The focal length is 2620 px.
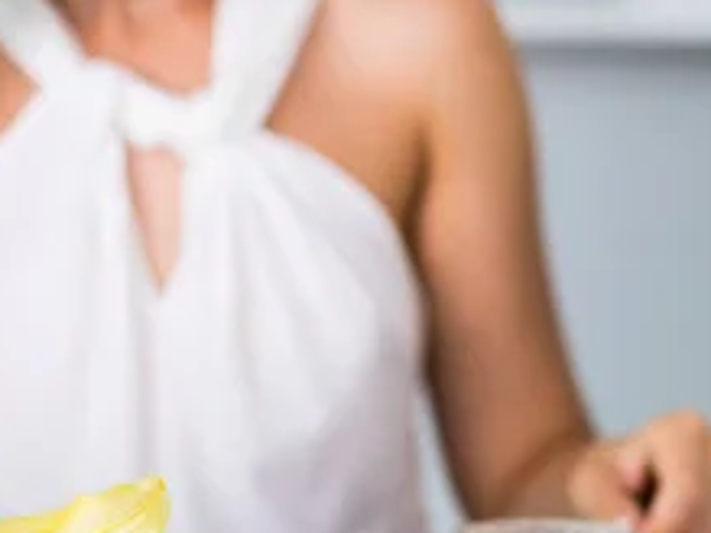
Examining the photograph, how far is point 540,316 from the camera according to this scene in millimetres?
1780

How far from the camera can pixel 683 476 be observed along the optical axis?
1250 millimetres

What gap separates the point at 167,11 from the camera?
5.71ft

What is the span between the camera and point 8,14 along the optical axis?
1683 millimetres

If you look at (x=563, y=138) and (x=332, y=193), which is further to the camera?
(x=563, y=138)

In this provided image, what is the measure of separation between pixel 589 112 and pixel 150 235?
1248mm

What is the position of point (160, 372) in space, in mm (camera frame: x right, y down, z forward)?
(-122, 66, 1654)

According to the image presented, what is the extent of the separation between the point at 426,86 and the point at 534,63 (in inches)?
40.4

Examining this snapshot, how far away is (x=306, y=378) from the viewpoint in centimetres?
168

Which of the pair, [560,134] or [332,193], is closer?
[332,193]

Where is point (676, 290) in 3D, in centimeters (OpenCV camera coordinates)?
(36, 3, 292)

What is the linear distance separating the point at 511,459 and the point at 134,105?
34 centimetres

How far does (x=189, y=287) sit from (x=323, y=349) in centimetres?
10

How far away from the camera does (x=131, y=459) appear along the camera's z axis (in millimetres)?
1635

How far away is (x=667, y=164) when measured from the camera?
114 inches

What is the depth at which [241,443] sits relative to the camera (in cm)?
166

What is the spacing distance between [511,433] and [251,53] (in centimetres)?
31

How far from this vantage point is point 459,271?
1.78 m

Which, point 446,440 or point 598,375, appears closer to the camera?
point 446,440

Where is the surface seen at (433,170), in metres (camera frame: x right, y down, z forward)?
(0.05, -0.07, 1.81)

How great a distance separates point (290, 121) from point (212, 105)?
0.07 meters
